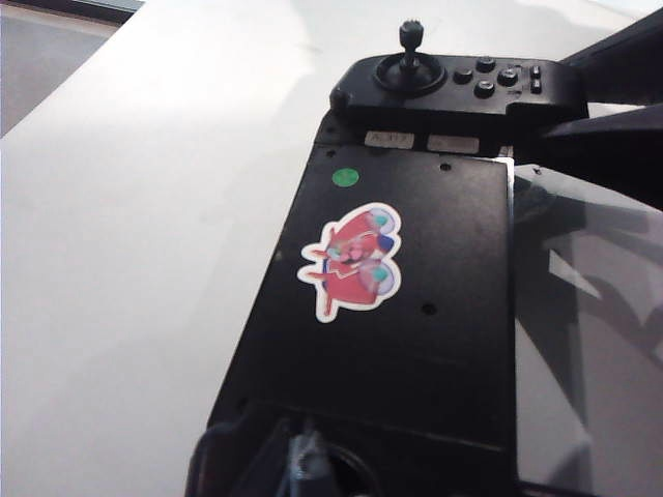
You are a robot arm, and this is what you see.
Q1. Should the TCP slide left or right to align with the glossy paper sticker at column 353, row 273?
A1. right

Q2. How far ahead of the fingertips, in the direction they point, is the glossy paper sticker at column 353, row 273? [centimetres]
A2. 6.6 cm

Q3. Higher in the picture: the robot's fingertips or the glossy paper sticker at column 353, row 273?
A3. the glossy paper sticker at column 353, row 273

